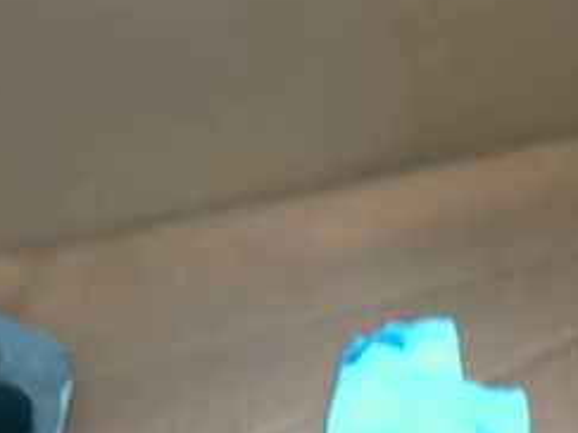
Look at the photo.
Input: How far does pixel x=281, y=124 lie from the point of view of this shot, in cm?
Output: 77.0 cm.
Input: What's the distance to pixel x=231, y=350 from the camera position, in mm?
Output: 698 mm.
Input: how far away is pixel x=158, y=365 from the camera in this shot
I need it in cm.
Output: 68.9 cm.
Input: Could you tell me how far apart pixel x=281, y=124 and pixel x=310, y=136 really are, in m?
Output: 0.038 m.
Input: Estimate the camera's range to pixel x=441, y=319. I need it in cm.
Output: 71.4 cm.
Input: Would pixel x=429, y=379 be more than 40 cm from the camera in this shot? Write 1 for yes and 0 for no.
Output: 1
